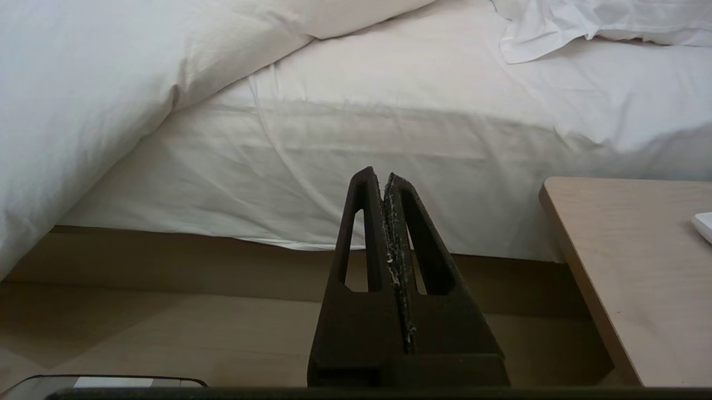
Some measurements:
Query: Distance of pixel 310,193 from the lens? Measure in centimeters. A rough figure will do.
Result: 48 centimeters
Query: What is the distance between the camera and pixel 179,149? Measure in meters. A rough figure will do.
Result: 0.47 meters
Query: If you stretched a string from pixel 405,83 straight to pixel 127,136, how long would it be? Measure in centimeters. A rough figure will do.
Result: 34 centimeters
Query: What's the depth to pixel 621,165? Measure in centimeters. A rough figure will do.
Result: 41 centimeters
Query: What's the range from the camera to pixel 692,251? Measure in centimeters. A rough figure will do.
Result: 31 centimeters
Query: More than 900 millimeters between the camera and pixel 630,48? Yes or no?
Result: no
